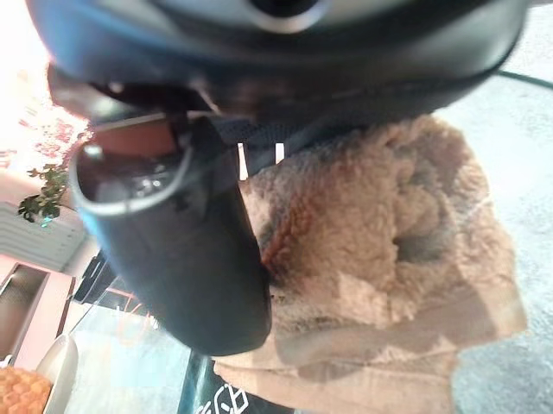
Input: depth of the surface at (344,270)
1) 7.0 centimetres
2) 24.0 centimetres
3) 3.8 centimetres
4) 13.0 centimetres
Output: 1
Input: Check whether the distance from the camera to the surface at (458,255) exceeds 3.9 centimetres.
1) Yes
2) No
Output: 1
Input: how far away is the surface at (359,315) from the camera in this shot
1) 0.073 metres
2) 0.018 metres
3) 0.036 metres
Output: 1
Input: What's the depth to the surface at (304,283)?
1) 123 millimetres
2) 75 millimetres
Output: 2
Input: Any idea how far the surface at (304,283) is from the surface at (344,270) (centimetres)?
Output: 1.2 centimetres.
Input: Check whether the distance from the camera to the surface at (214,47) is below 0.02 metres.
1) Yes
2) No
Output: 2
